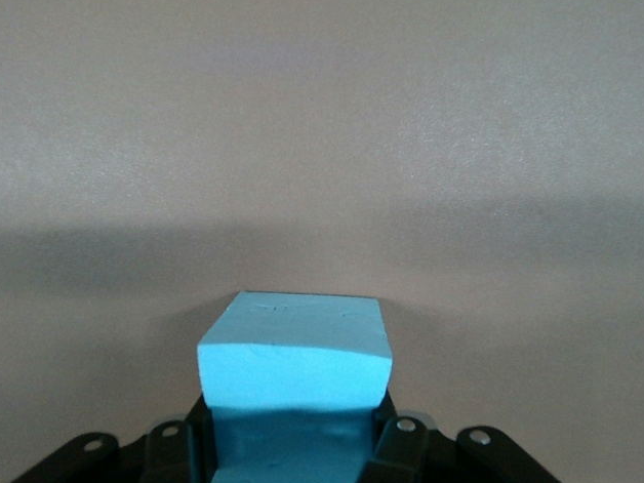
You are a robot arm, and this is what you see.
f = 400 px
Hey, which is nearer the camera, the surface at (531,118) or the light blue block @ (296,369)?
Answer:
the light blue block @ (296,369)
What's the distance from my viewpoint to the surface at (476,250)? [inches] A rough figure will do.
Answer:
7 inches
Is the surface at (91,280) or is the surface at (385,343) the farther one from the camera?
Answer:
the surface at (91,280)
The surface at (108,292) or the surface at (87,444), which one's closer?
Answer:
the surface at (87,444)
